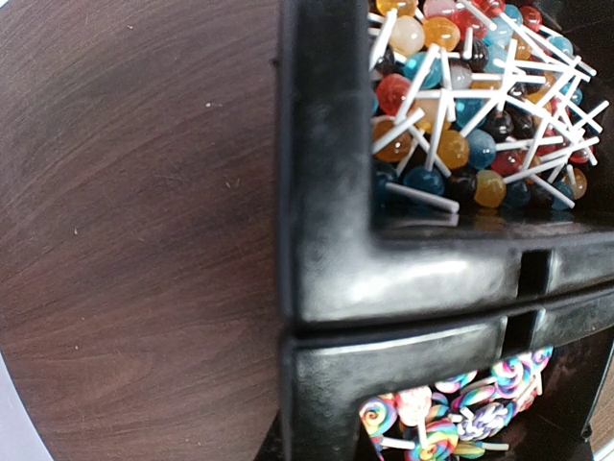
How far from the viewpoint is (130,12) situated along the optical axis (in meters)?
0.188

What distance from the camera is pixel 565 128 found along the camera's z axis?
106 mm

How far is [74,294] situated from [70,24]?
0.238 m

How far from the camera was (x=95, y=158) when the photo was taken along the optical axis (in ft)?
0.617

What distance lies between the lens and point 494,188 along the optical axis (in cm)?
10.2

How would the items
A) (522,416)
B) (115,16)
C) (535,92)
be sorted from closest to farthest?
(535,92) < (522,416) < (115,16)

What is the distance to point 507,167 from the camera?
0.106 meters

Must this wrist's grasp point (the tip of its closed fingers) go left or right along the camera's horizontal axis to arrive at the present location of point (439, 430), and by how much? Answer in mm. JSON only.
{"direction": "right", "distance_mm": 52}

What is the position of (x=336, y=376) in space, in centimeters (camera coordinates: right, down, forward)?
(0.3, 2.0, 4.4)

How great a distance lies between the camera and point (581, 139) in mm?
108

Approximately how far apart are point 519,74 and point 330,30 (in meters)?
0.109

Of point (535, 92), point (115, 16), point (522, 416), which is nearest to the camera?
point (535, 92)

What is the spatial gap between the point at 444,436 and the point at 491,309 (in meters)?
0.100

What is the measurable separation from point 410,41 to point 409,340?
10.1 cm

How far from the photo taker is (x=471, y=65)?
10.2 cm

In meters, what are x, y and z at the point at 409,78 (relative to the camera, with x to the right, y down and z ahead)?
(0.032, -0.055, 0.098)

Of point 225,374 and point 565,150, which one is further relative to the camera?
point 225,374

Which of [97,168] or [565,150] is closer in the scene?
[565,150]

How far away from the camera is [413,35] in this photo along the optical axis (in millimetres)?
95

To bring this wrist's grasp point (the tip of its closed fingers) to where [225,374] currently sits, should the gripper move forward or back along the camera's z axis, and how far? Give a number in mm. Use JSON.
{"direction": "forward", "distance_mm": 97}

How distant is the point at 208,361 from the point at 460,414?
0.493 feet

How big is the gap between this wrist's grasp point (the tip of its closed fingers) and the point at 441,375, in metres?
0.057

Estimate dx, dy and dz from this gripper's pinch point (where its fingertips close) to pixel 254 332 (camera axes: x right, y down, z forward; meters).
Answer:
(-0.038, 0.003, 0.097)

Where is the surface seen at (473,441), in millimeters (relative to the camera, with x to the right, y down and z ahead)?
(77, 97, 123)

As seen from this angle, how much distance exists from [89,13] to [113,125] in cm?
13.0

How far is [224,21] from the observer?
0.189 meters

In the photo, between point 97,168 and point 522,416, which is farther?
point 97,168
